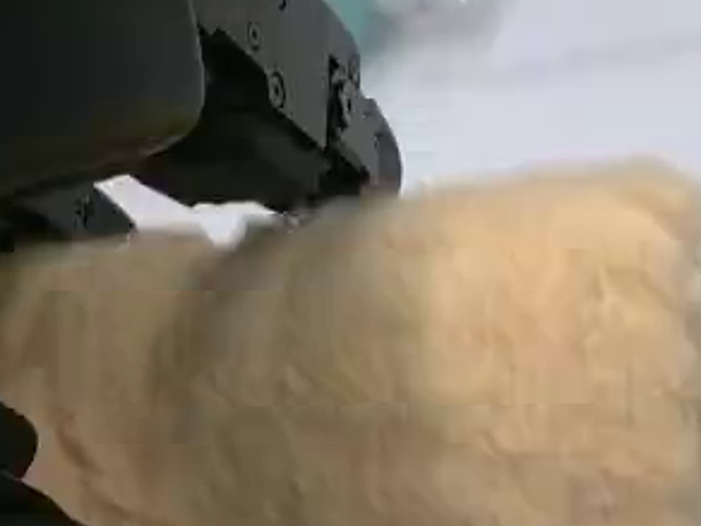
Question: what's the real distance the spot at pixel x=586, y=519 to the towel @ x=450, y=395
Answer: Approx. 0.024 m.

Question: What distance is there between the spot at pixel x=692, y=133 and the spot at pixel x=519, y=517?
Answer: Approx. 0.132 m.

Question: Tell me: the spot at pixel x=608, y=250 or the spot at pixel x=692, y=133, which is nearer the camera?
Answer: The spot at pixel x=608, y=250.

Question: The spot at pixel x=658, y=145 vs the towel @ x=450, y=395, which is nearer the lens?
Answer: The towel @ x=450, y=395.

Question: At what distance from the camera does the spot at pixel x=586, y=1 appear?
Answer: Approx. 0.293 m.

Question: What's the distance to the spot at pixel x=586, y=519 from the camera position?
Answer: Approx. 0.124 m.

